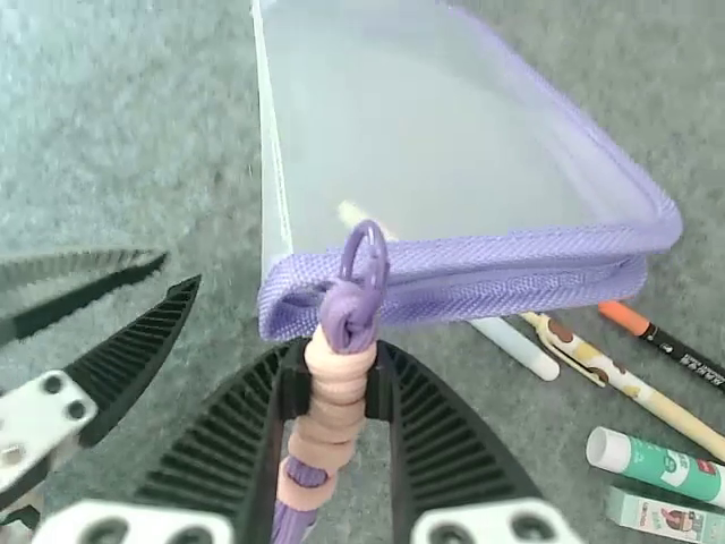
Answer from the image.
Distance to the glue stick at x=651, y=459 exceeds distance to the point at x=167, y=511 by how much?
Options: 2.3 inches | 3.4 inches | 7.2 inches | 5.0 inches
7.2 inches

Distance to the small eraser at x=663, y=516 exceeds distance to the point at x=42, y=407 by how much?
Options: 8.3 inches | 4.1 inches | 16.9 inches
4.1 inches

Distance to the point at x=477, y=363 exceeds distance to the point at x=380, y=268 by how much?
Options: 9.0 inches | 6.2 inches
6.2 inches

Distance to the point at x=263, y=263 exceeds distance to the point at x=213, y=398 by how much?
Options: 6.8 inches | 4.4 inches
6.8 inches

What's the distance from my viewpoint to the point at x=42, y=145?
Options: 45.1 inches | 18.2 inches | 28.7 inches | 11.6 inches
11.6 inches

